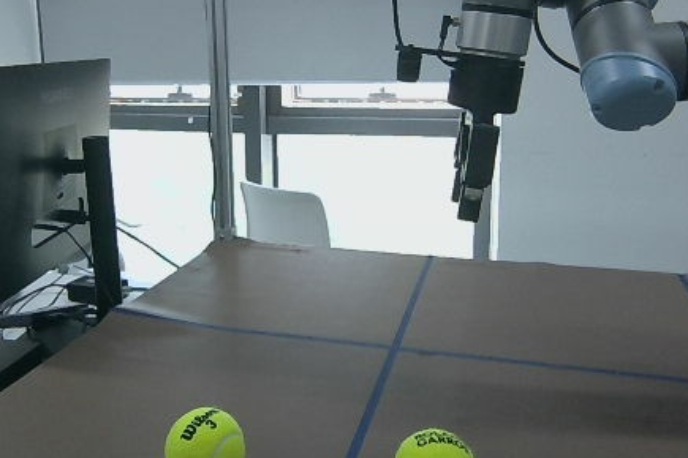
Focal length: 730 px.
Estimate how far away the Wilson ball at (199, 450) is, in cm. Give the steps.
Physical span: about 6.7 cm
Endpoints: (165, 450), (244, 450)
Apparent span = 244 - 165 = 79 px
Depth = focal length * physical span / apparent span = 730 * 6.7 / 79 = 61.9 cm
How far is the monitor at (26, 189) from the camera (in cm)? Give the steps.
Physical span: about 30.6 cm
Endpoints: (20, 65), (32, 280)
Apparent span = sqrt((32 - 20)^2 + (280 - 65)^2) = 215 px
Depth = focal length * physical span / apparent span = 730 * 30.6 / 215 = 103.9 cm
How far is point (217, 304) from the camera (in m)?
1.136
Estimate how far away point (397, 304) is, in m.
1.159
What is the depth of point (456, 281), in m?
1.299
